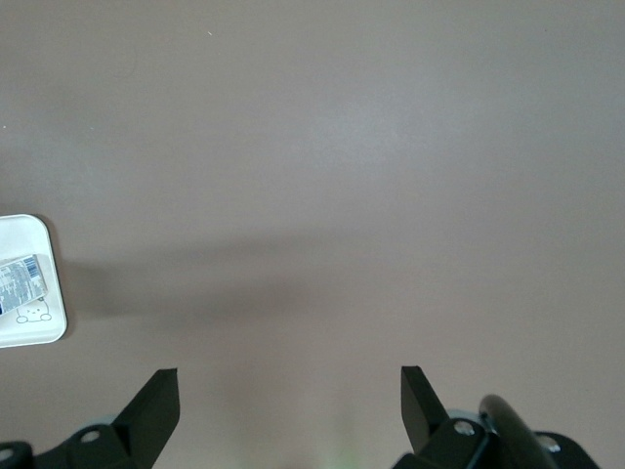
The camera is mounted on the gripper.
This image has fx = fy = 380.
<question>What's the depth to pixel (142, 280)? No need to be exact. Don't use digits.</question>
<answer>Sixty-three centimetres</answer>
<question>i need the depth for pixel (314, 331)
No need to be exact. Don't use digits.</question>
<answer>Sixty-four centimetres</answer>
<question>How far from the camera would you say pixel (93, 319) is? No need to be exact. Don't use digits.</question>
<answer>Sixty-four centimetres</answer>
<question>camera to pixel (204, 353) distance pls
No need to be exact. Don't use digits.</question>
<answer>Sixty-five centimetres</answer>
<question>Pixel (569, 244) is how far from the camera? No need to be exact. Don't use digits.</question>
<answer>Sixty-two centimetres</answer>
